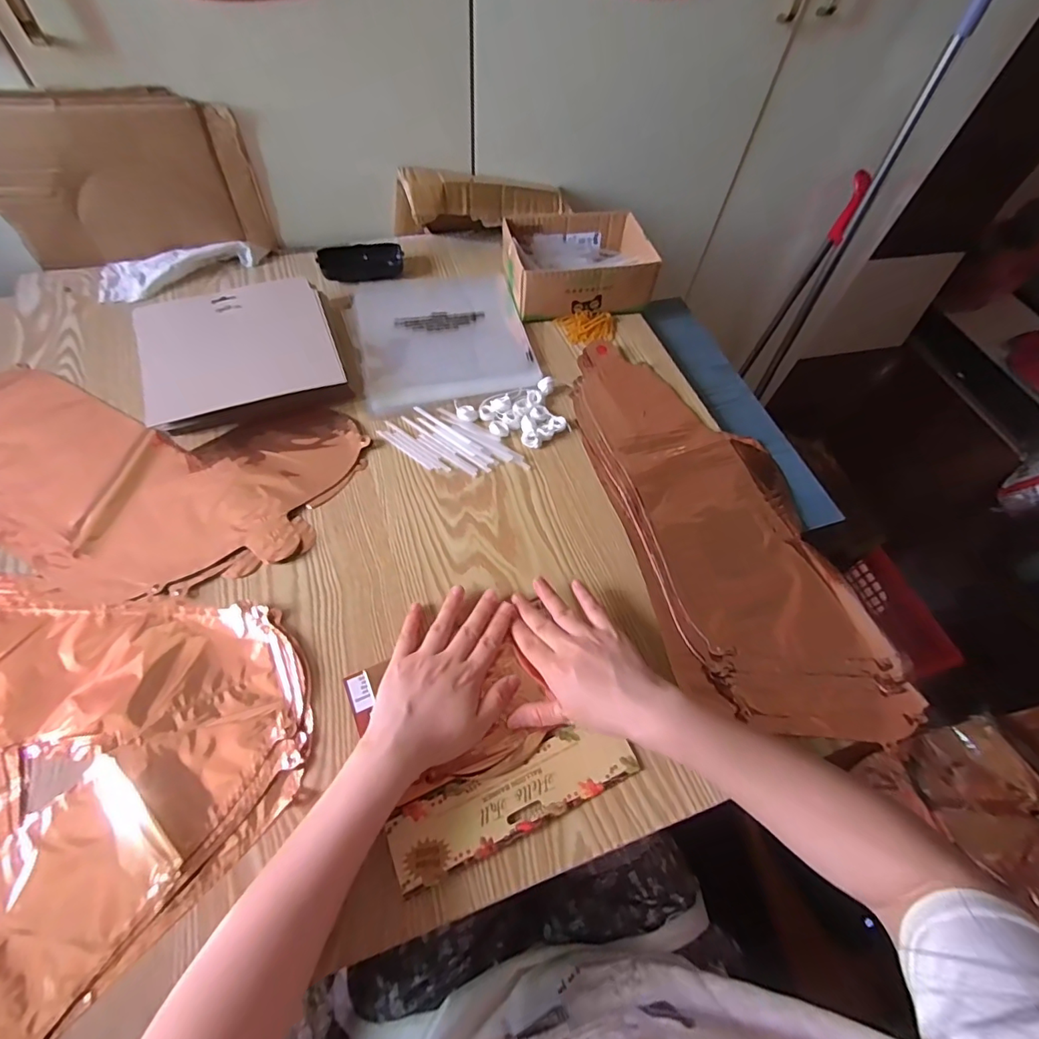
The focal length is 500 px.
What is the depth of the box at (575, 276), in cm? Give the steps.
Edge pixels: (503, 265), (661, 265)
Actual size ≈ 21.0 cm
Apparent size = 661 - 503 = 158 px
Distance from the camera = focal length * actual size / apparent size = 500 * 21.0 / 158 = 66.5 cm
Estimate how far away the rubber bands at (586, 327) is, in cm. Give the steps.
Edge pixels: (557, 326), (616, 326)
Actual size ≈ 7.7 cm
Apparent size = 616 - 557 = 59 px
Distance from the camera = focal length * actual size / apparent size = 500 * 7.7 / 59 = 65.3 cm
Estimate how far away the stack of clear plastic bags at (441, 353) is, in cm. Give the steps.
Edge pixels: (361, 367), (528, 336)
Actual size ≈ 21.3 cm
Apparent size = sqrt((528 - 361)^2 + (367 - 336)^2) = 170 px
Distance from the camera = focal length * actual size / apparent size = 500 * 21.3 / 170 = 62.6 cm
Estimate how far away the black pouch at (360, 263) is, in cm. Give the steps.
Edge pixels: (319, 267), (404, 258)
Actual size ≈ 11.5 cm
Apparent size = sqrt((404 - 319)^2 + (267 - 258)^2) = 85 px
Distance from the camera = focal length * actual size / apparent size = 500 * 11.5 / 85 = 67.6 cm
